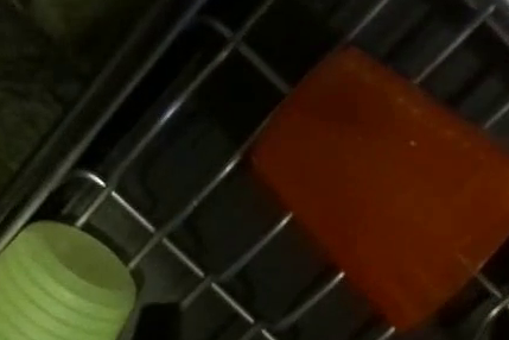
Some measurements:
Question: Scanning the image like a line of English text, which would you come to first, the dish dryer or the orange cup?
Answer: the dish dryer

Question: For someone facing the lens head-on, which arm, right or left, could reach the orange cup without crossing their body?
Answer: left

